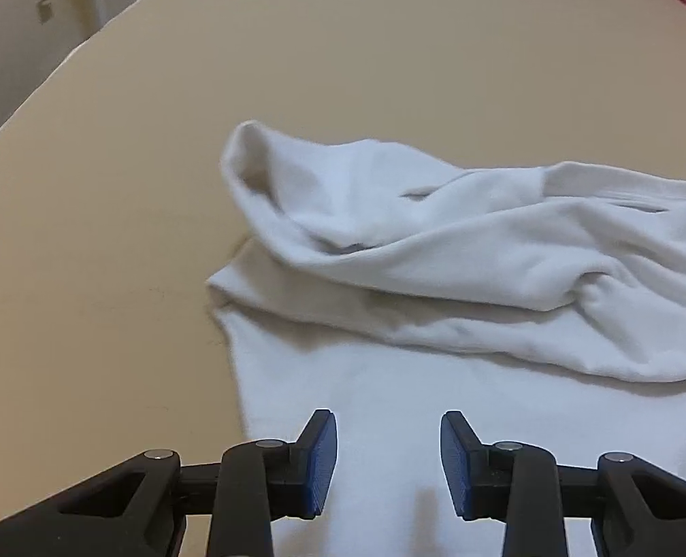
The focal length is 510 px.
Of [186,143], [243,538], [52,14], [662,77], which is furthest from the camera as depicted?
[52,14]

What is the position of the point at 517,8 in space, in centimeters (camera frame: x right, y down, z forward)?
(27.0, -44.4, 70.6)

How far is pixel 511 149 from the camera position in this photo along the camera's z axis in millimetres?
411

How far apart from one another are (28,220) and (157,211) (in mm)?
135

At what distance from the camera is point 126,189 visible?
0.398 metres

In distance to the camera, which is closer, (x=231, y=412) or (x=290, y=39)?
(x=231, y=412)

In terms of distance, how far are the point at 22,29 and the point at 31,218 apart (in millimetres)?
1604

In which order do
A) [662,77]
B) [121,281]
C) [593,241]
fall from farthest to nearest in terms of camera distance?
[662,77] > [121,281] > [593,241]

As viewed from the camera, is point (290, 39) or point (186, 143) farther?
point (290, 39)

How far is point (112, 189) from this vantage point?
0.401m

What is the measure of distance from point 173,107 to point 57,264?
22.9 centimetres

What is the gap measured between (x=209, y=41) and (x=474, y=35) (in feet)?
1.176

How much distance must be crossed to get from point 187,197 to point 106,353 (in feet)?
0.484

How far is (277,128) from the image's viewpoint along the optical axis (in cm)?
44.6

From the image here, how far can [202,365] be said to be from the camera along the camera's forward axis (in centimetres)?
27.5

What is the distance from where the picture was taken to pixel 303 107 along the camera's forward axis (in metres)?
0.472

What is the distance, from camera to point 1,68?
135.5cm

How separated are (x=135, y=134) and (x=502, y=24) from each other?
51.8cm

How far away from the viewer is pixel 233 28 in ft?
2.174

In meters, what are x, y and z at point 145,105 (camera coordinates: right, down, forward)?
(-0.219, -0.190, 0.507)

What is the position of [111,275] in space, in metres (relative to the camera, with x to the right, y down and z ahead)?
(-0.162, -0.004, 0.329)

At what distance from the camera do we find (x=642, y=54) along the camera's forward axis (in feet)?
1.979

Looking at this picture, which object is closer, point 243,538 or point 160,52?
point 243,538
